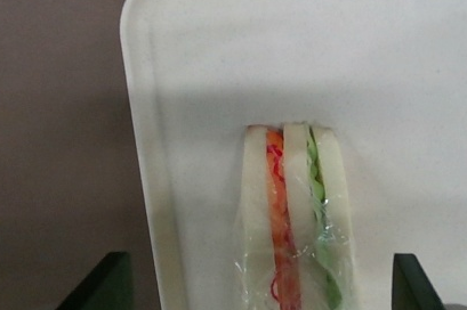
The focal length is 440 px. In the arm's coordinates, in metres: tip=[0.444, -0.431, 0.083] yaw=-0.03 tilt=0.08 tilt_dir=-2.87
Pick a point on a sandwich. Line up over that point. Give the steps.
Sandwich: pixel (294, 249)
Where the gripper would land: (279, 212)
Gap right in the image: about 0.007 m
Gap up in the image: about -0.014 m
Image right, in the arm's axes = (cos(yaw), sin(yaw)) = (cos(-0.03), sin(-0.03)) = (1.000, -0.030)
Image up, in the arm's axes = (-sin(yaw), cos(yaw)) = (0.030, 1.000)
Move = gap right * image right + gap up * image up = 0.007 * (1.000, -0.030) + (-0.014) * (0.030, 1.000) = (0.007, -0.014) m
Goal = tip + move = (0.444, -0.431) + (0.007, -0.014) = (0.451, -0.445) m
Length of the move = sqrt(0.007^2 + (-0.014)^2) = 0.016 m
Lined up before moving (within 0.02 m)? 0.016 < 0.02, so yes
